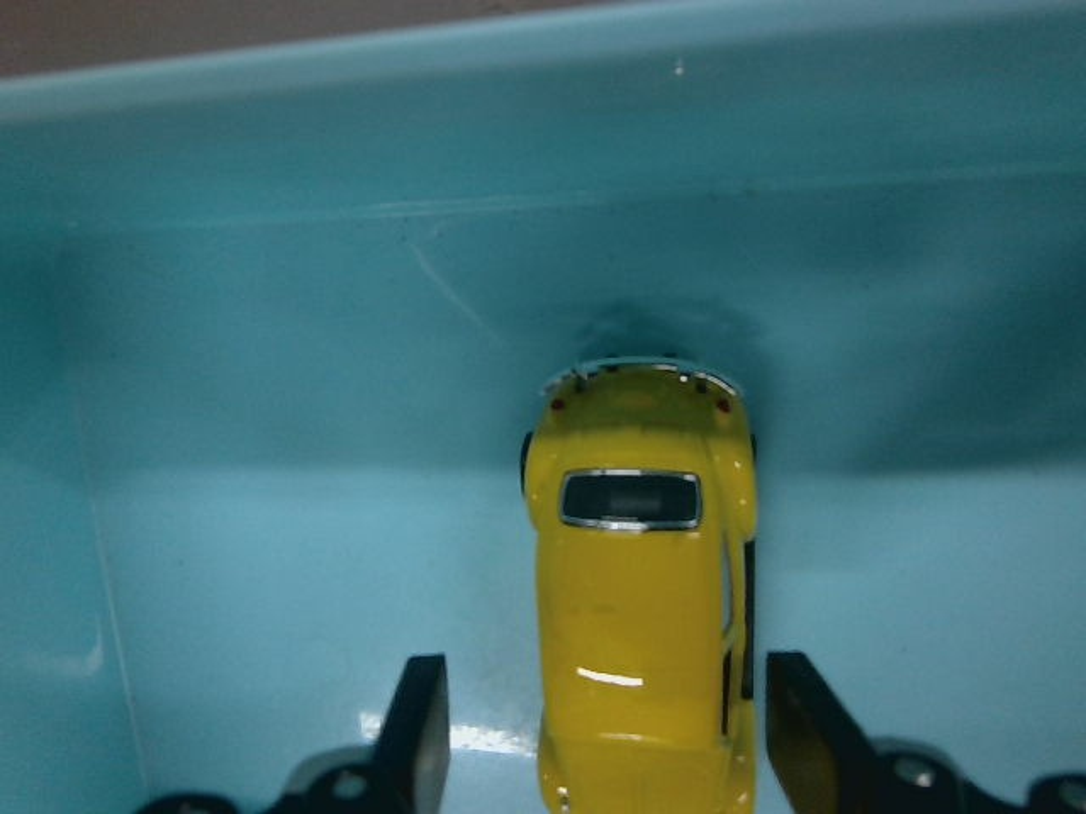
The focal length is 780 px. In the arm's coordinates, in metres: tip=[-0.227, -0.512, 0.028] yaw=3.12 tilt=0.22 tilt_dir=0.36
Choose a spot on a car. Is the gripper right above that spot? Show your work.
Car: pixel (638, 453)
Spot straight below the gripper: (606, 696)
Error right in the picture ≈ 0.007 m
Error up in the picture ≈ 0.052 m
Picture right, in the arm's axes = (cos(yaw), sin(yaw)) = (cos(3.12), sin(3.12)) = (-1.000, 0.022)
Picture up, in the arm's axes = (-sin(yaw), cos(yaw)) = (-0.022, -1.000)
Move = error right · picture right + error up · picture up = 0.007 · (-1.000, 0.022) + 0.052 · (-0.022, -1.000) = (-0.008, -0.052) m
New position = tip + move = (-0.227, -0.512) + (-0.008, -0.052) = (-0.235, -0.564) m
Length of the move = √((-0.008)² + (-0.052)²) = 0.053 m
Lined up (within 0.02 m)? 0.053 ≥ 0.02, so no
